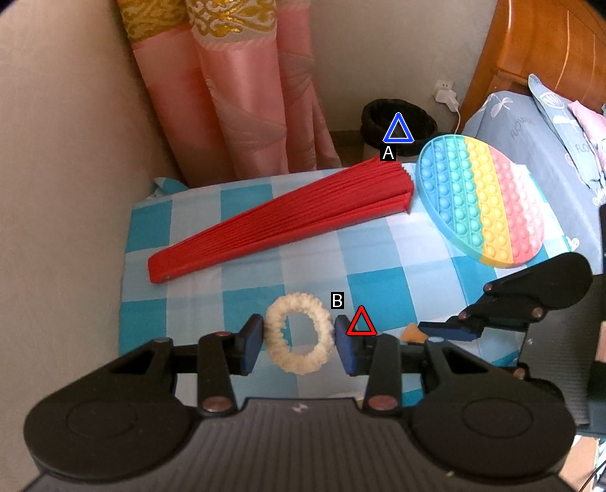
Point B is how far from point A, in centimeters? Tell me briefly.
92.1 cm
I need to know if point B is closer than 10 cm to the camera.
nope
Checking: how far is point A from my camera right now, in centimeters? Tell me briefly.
It's roughly 92.5 cm from the lens.
